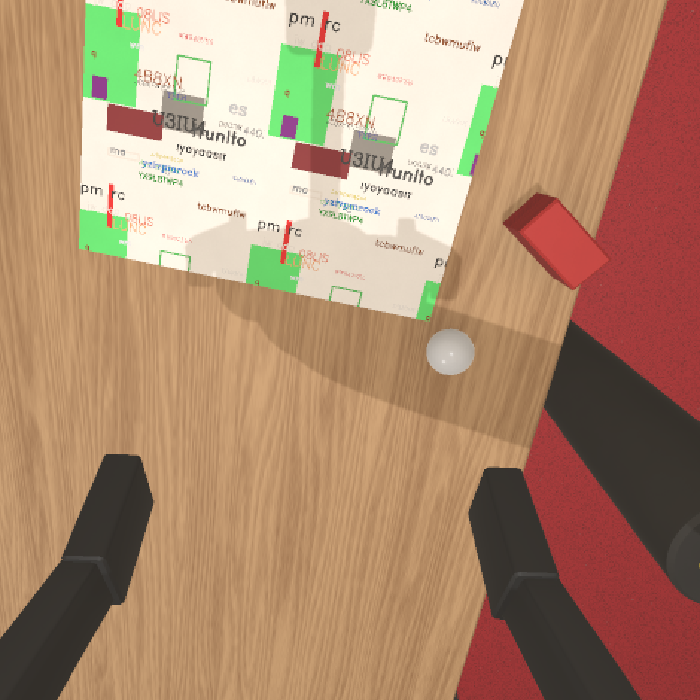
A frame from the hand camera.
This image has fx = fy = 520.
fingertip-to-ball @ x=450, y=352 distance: 179 mm.
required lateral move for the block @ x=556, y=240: Right.
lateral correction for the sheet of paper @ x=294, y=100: Left.
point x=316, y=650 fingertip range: 350 mm.
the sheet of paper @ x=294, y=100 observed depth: 266 mm.
